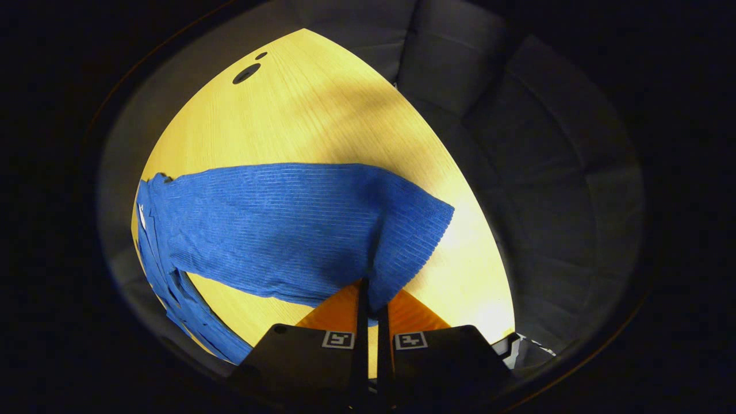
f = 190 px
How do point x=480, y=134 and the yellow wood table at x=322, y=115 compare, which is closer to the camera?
the yellow wood table at x=322, y=115
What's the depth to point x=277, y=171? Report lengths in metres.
0.138 m
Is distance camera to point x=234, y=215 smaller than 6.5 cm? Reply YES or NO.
NO
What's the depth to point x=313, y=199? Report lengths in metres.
0.135 m
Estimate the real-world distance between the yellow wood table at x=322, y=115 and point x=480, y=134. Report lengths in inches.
22.3 in
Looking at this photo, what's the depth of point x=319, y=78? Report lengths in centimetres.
14.2 cm
